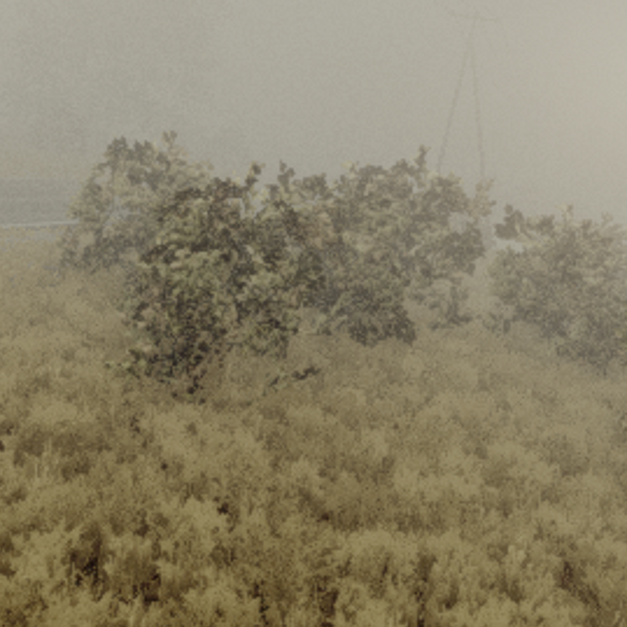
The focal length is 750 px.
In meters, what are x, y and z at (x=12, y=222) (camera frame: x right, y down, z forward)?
(-7.66, -2.43, 18.99)

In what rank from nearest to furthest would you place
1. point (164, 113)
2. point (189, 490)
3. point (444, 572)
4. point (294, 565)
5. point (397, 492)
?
point (294, 565) < point (444, 572) < point (189, 490) < point (397, 492) < point (164, 113)

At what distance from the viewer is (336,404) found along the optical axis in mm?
9943

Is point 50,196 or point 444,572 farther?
point 50,196

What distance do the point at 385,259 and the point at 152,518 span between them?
7.01m

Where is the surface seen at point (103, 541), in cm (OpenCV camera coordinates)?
(-171, 177, 661)

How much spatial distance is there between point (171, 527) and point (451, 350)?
7.31 meters

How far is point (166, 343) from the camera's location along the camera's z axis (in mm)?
11127

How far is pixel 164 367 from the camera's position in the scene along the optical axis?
10.4 metres

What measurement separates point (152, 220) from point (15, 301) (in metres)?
2.84

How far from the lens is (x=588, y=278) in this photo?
563 inches

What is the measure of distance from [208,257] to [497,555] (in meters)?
4.53

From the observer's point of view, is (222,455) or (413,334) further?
(413,334)

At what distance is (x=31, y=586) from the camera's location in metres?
5.63

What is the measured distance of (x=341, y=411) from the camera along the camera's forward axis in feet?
32.0

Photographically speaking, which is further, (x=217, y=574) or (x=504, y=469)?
(x=504, y=469)

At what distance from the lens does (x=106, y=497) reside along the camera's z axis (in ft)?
22.3

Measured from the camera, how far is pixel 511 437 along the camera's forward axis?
10.8m

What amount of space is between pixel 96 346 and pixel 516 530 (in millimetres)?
6262

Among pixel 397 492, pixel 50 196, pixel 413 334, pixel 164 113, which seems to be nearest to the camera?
pixel 397 492

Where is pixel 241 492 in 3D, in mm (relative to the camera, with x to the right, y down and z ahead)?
(-678, 1590, 7499)

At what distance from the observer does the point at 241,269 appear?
10350 mm
